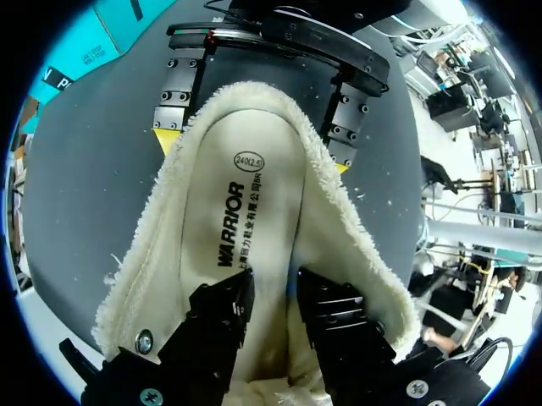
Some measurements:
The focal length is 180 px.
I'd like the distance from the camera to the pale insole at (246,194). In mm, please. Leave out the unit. 104
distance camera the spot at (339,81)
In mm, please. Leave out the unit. 83
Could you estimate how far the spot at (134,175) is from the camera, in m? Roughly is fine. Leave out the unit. 0.10
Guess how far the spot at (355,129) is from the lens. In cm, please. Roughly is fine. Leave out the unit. 10
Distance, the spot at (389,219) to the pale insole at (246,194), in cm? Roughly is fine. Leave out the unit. 14
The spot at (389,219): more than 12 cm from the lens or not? yep
